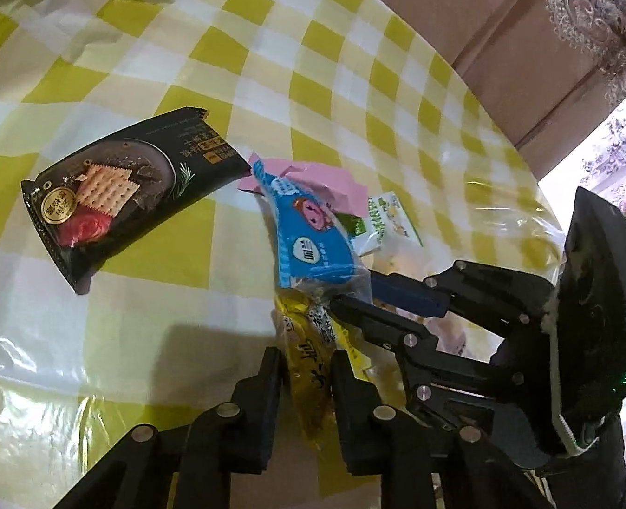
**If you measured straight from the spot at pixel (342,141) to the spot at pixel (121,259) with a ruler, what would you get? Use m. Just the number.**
0.242

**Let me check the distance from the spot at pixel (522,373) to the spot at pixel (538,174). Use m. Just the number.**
0.560

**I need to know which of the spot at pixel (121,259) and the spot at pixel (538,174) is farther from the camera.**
spot at pixel (538,174)

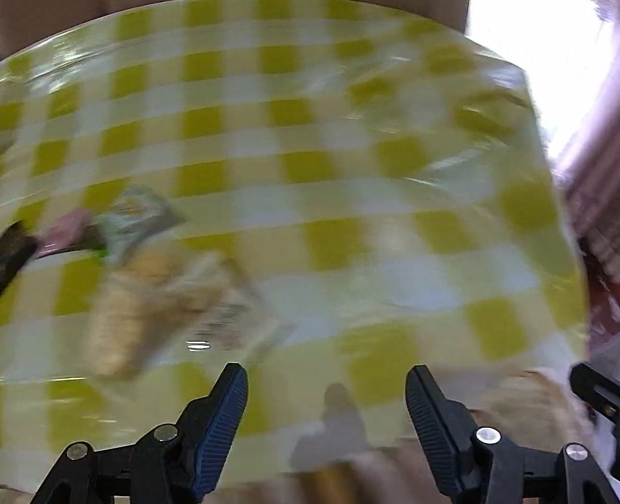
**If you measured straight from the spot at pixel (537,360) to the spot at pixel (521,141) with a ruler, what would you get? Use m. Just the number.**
0.227

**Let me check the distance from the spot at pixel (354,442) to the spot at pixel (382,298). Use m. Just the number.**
0.112

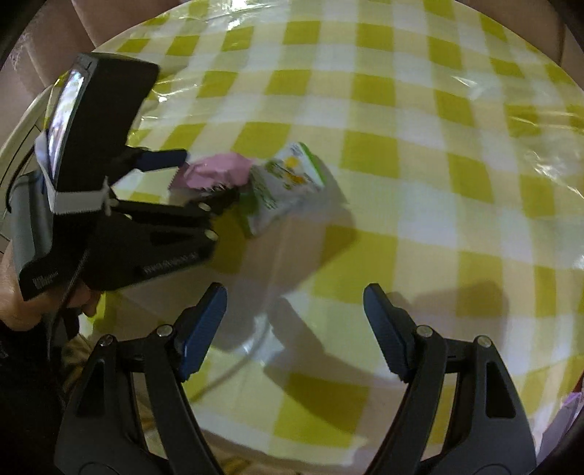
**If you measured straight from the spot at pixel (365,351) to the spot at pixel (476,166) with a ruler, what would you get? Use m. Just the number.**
0.209

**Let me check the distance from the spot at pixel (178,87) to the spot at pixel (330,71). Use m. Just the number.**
0.233

